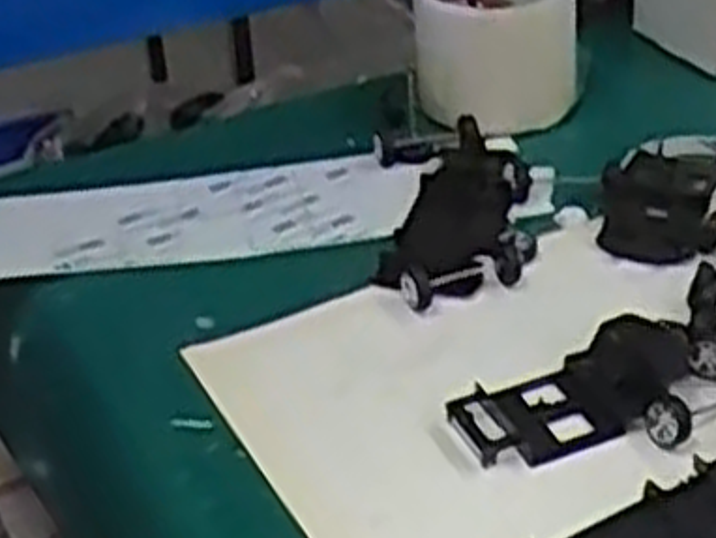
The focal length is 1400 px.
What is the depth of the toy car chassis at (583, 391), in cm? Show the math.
Opposite edges: (472, 449), (690, 341)
Physical size ≈ 9.7 cm
Size in the image = √((690 − 472)² + (449 − 341)²) = 243 px
Distance from the camera = focal length × physical size ÷ size in the image = 1400 × 9.7 ÷ 243 = 55.9 cm
